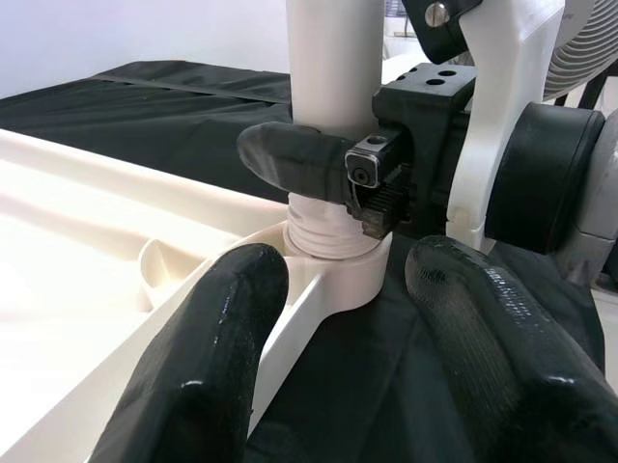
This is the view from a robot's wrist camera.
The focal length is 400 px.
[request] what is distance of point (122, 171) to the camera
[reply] 0.27 m
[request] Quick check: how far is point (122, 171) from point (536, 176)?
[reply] 0.25 m
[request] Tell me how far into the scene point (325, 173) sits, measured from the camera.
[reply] 0.14 m
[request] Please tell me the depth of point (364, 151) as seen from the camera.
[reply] 0.12 m
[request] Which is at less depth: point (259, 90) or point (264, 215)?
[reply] point (264, 215)
